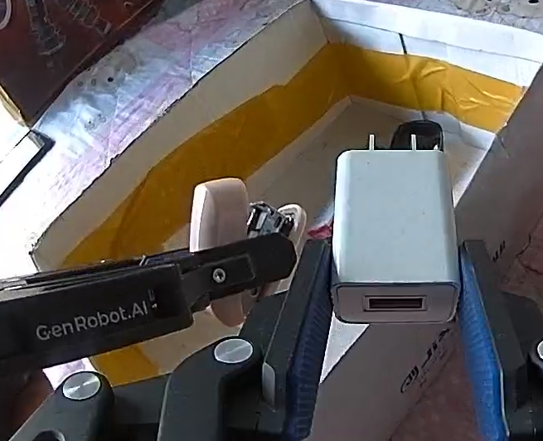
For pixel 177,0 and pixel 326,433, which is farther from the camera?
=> pixel 177,0
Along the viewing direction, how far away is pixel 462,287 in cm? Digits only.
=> 10.7
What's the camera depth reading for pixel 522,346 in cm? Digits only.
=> 7.9
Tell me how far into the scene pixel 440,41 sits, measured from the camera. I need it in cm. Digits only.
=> 31.5
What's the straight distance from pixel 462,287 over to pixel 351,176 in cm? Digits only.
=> 4.1
